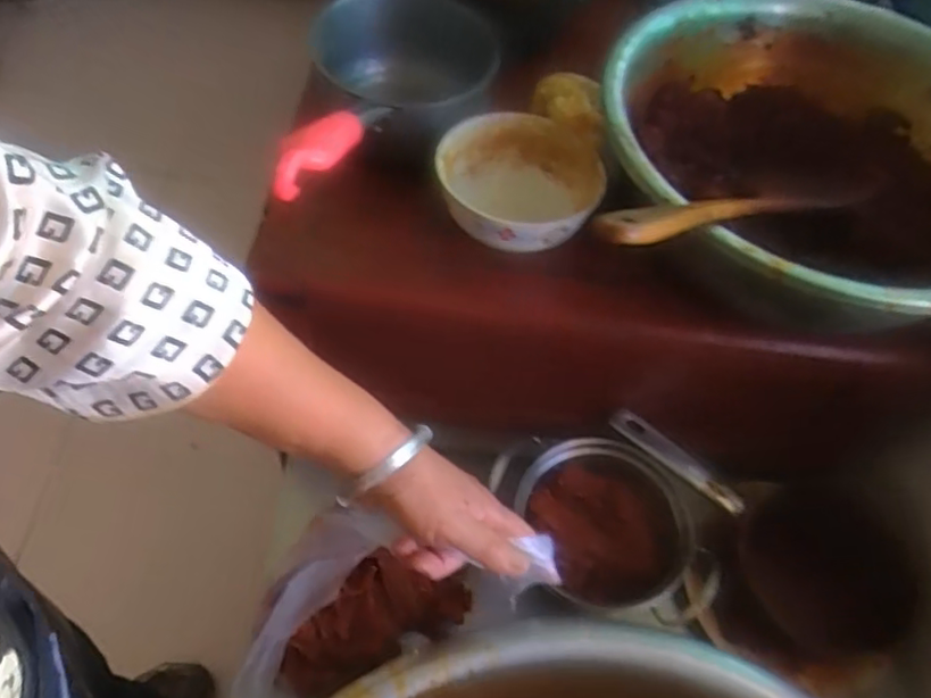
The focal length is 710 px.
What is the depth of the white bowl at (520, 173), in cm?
58.8
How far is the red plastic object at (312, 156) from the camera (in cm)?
44.8
